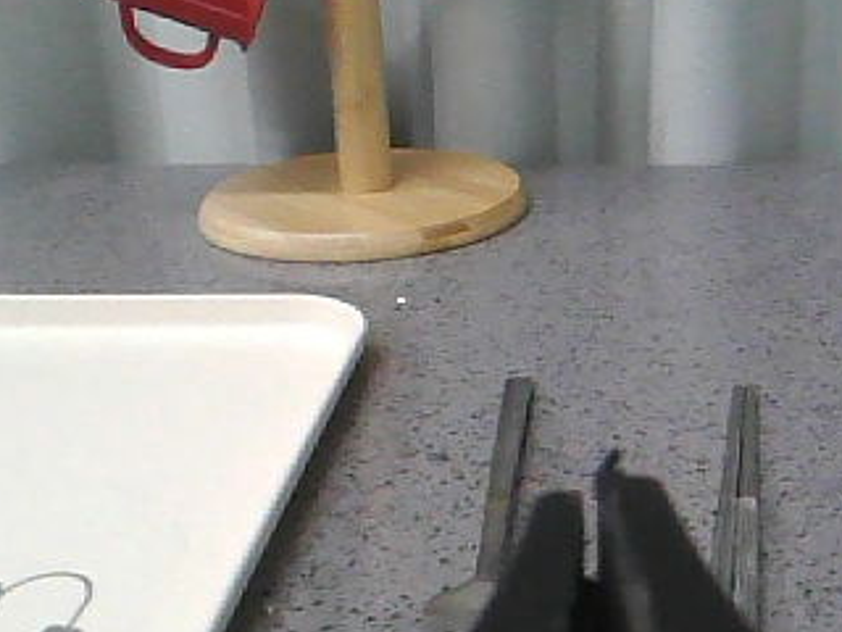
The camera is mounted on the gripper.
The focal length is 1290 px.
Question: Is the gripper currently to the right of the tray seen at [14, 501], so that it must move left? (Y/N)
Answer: Y.

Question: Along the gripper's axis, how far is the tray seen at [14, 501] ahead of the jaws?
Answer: 20.8cm.

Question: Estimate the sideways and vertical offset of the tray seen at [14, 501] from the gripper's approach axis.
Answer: Left 15.7cm, then down 12.4cm.

